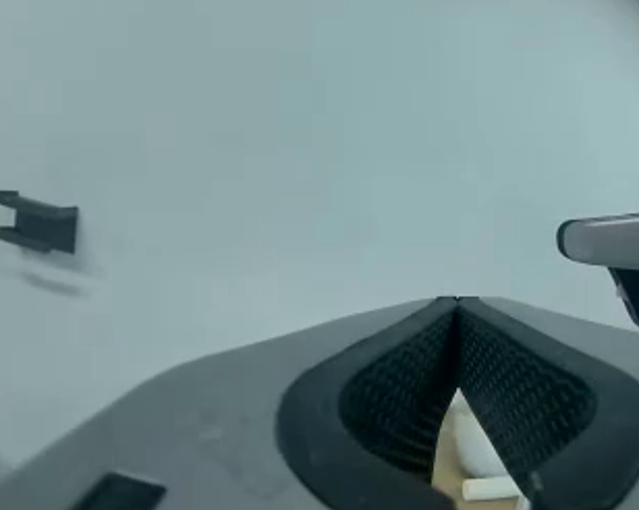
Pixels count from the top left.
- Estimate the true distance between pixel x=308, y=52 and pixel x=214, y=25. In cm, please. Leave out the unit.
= 21.8
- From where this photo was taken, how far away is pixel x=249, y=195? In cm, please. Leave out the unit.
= 67.5
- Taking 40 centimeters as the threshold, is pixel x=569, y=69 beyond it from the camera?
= Yes
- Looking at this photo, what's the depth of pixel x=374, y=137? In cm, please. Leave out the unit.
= 67.3
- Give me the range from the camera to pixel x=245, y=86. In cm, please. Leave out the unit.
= 63.1
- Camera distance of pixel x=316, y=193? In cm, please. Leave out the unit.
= 68.5
